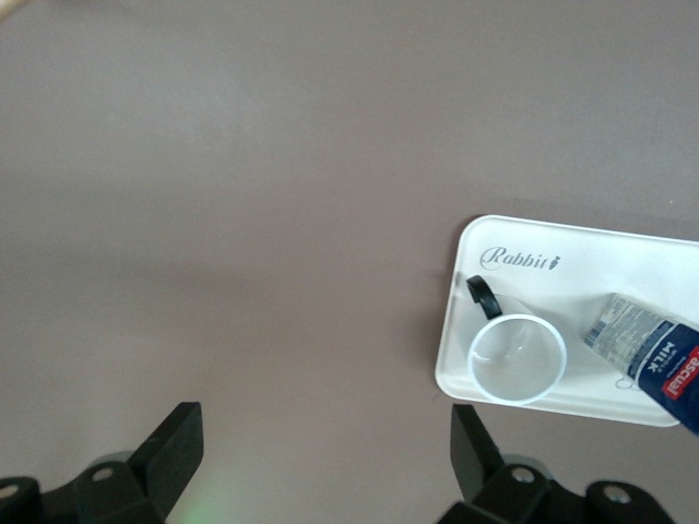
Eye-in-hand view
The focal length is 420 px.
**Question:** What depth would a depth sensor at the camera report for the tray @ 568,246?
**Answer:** 47.1 cm

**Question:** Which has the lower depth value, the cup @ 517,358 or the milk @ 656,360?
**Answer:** The milk

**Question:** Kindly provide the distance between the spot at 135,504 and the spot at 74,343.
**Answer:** 54.1 cm

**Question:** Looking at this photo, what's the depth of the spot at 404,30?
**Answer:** 43.6 cm

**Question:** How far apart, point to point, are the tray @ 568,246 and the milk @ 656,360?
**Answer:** 14.8 cm

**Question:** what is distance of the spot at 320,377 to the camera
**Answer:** 52.2 cm

